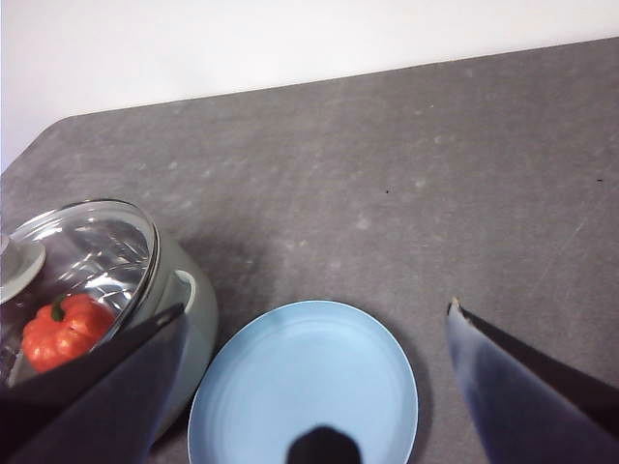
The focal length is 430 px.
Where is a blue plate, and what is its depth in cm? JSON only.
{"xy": [310, 364], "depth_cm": 41.3}
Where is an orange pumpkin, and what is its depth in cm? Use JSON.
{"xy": [68, 326], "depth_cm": 38.9}
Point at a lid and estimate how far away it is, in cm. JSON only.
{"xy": [93, 246], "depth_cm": 46.9}
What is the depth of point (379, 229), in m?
0.502
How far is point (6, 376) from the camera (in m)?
0.443
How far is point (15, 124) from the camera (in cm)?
103.0
